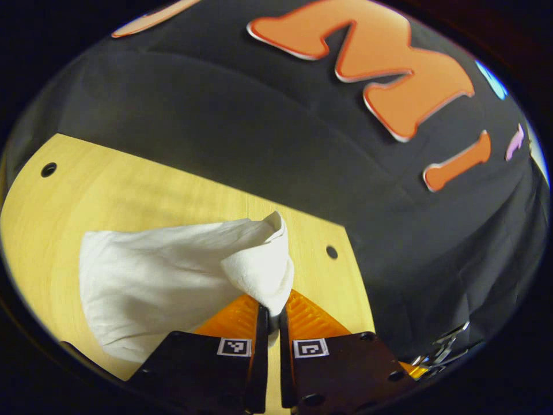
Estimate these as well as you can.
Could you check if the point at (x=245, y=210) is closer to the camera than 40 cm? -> no
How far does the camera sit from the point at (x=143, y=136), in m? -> about 0.309 m
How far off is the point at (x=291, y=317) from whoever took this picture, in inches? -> about 3.5 in
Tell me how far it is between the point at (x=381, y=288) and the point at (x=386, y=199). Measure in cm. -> about 58.1 cm
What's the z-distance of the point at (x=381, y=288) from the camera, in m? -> about 0.735 m
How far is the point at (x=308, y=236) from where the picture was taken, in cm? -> about 58.3 cm
